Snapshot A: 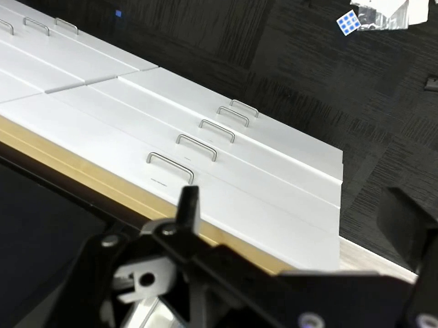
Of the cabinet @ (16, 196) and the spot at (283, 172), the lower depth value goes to the cabinet @ (16, 196).
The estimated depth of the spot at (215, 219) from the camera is 64 cm.
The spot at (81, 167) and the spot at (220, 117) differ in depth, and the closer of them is the spot at (81, 167).
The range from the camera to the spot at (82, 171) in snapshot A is 64 cm.
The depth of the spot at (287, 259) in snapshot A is 60 cm.
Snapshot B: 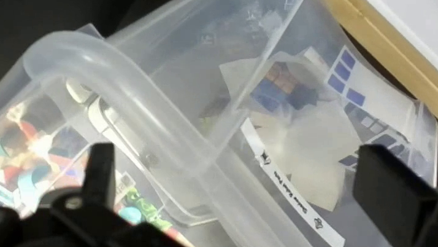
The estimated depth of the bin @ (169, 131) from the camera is 18 cm.
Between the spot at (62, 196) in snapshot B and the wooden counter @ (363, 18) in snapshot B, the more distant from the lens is the wooden counter @ (363, 18) in snapshot B.
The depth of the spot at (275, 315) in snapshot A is 7 cm.
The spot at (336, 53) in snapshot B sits 41 cm from the camera.
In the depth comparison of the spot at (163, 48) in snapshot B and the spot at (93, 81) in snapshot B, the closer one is the spot at (93, 81) in snapshot B.
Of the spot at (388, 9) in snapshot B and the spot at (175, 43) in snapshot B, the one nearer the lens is the spot at (175, 43) in snapshot B.
